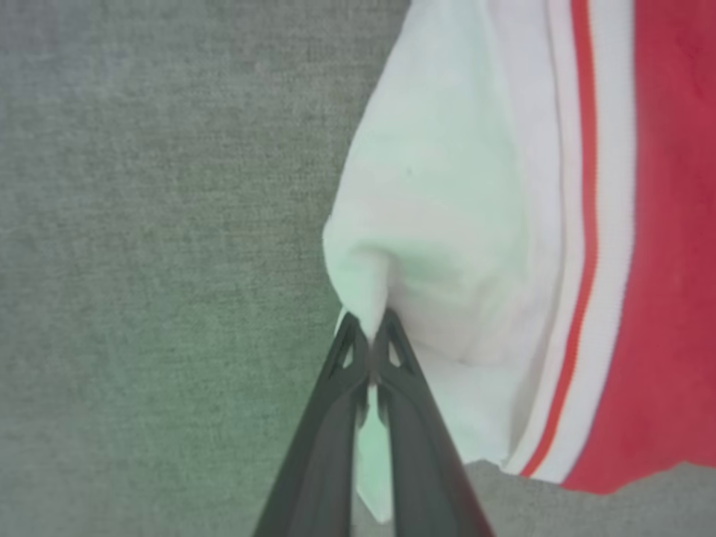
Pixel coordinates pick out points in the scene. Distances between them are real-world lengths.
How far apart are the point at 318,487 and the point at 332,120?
75mm

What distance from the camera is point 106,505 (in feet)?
0.38

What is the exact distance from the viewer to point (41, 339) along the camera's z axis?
0.323 ft

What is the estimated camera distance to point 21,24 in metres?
0.08

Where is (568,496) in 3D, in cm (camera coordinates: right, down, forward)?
(7.6, 8.2, 12.5)

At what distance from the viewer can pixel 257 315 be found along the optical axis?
0.10 m

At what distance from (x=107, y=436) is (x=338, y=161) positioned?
103mm

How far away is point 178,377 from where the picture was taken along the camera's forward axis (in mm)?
101

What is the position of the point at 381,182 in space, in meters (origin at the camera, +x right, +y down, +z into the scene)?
(0.006, -0.021, 0.088)

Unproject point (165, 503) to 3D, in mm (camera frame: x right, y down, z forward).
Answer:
(-60, 74, 115)

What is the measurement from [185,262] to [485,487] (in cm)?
11.8

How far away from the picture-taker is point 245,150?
87 millimetres

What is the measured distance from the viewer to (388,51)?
0.08 meters

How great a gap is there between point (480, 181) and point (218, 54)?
0.225 feet

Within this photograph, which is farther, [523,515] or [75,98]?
[523,515]

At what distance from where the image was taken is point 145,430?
0.11 m

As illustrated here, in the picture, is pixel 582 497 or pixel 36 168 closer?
pixel 36 168

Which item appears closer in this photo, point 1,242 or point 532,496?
point 1,242

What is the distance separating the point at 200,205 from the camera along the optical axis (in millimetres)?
90

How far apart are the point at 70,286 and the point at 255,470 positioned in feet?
0.24

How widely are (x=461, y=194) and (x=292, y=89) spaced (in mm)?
48
